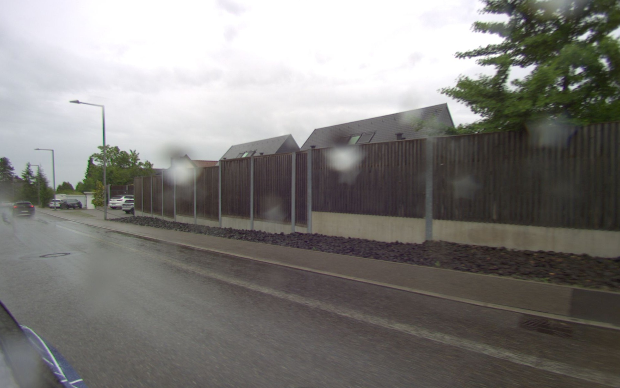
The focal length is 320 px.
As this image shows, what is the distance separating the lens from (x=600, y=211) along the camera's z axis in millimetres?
6082

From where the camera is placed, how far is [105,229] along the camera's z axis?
16267 mm

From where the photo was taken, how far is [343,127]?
3351 centimetres

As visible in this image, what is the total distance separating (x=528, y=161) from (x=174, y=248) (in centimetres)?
1677

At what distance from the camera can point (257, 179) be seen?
41.1ft

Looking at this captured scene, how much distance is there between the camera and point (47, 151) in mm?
43562

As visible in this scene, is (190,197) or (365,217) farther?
(190,197)

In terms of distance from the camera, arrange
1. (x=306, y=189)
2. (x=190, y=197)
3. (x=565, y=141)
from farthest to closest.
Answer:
(x=190, y=197) > (x=306, y=189) > (x=565, y=141)

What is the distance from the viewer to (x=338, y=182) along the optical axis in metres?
9.78

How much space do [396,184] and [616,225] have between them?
4.29 m

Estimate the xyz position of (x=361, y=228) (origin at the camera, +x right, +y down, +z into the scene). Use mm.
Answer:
(1634, 998, 9277)

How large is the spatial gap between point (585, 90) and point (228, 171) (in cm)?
1181

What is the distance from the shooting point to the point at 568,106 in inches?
277

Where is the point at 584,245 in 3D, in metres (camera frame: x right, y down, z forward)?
(5.36, 0.99, 6.19)

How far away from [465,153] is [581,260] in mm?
2939

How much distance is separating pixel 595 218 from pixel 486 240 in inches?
75.2

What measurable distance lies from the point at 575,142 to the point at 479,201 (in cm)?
204

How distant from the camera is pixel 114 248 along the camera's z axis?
32.5ft

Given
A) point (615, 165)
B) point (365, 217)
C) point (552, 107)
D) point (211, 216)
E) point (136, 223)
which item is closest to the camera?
point (615, 165)

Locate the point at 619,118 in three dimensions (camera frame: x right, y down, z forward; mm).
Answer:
(5758, -1320, 5893)

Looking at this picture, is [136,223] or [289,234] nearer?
[289,234]

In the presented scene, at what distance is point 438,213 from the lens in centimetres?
787

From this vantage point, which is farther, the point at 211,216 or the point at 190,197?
the point at 190,197
